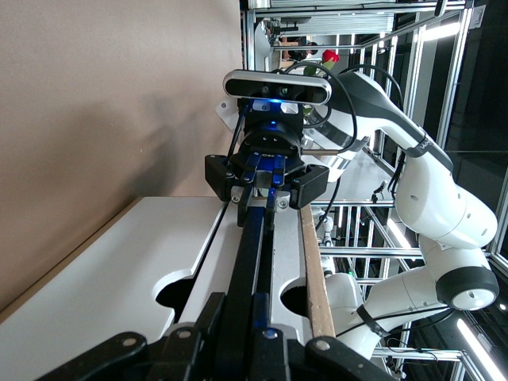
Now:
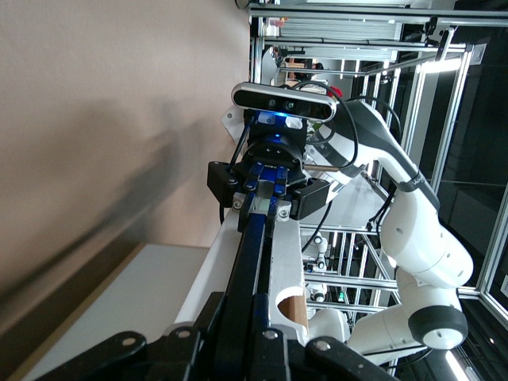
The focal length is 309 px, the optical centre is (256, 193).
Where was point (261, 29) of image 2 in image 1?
[251, 2]
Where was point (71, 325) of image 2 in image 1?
[67, 266]
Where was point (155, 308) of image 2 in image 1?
[156, 246]
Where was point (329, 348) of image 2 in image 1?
on the gripper
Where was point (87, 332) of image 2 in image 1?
[83, 271]
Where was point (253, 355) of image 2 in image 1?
on the gripper
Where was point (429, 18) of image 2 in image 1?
out of view
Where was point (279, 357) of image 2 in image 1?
on the gripper
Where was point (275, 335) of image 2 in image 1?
on the gripper
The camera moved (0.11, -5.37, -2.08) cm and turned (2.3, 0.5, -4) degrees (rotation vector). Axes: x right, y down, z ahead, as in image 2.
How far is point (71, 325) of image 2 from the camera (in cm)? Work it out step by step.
Same point in image 1: (67, 266)
Lens distortion: small
With the camera's turn undone = (67, 266) rotated by (-2.3, -0.5, 4) degrees = (56, 266)
Parallax in y = 266 − 325 = -59 px
Pixels from centre = 266 − 193 = 73 px
Depth = (focal length × move down − pixels from centre × move ahead) / parallax = (309 × (-5.37) − 73 × (-2.08)) / (-59) = (-1659.33 − (-151.84)) / (-59) = -1507.49 / (-59) = 25.6 cm
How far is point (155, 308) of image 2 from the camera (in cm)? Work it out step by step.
Same point in image 1: (156, 246)
Lens distortion: small
With the camera's turn undone = (156, 246) rotated by (-2.3, -0.5, 4) degrees = (148, 252)
Parallax in y = 252 − 308 = -56 px
Pixels from centre = 252 − 193 = 59 px
Depth = (focal length × move down − pixels from centre × move ahead) / parallax = (309 × (-5.37) − 59 × (-2.08)) / (-56) = (-1659.33 − (-122.72)) / (-56) = -1536.61 / (-56) = 27.4 cm
